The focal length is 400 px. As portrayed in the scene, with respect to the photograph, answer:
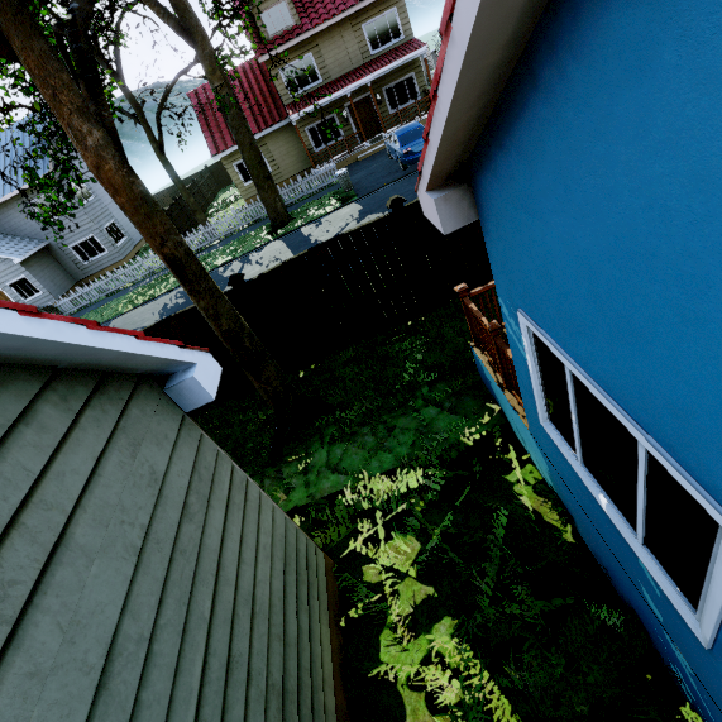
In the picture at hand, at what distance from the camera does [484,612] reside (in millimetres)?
4235

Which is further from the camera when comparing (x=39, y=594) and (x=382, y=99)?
(x=382, y=99)

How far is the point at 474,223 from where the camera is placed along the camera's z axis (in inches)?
316

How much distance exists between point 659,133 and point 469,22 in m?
0.74

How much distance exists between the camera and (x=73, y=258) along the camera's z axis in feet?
92.0

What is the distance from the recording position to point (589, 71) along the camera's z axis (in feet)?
4.55

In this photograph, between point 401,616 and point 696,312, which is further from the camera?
point 401,616

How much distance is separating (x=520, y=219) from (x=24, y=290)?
32214 millimetres

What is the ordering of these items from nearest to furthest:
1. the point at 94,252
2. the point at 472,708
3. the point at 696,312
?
the point at 696,312
the point at 472,708
the point at 94,252

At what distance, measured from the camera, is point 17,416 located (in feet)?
7.18

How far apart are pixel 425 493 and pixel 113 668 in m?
4.38

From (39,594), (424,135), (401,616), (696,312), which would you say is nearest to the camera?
(696,312)

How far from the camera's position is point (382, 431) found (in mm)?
6813

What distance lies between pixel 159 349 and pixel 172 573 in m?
1.61

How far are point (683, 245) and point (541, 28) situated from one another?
3.22 ft

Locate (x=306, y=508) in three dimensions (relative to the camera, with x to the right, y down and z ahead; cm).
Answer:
(-86, 238, 644)

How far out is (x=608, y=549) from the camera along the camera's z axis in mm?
3561

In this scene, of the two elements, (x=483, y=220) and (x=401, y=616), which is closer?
(x=483, y=220)

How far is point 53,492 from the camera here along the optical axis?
86.5 inches

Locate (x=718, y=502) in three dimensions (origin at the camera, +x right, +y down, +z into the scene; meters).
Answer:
(1.52, 0.60, 1.66)

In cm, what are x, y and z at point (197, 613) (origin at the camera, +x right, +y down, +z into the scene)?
(-111, 173, 273)

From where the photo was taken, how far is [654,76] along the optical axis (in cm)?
114

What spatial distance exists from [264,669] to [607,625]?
3.30 meters
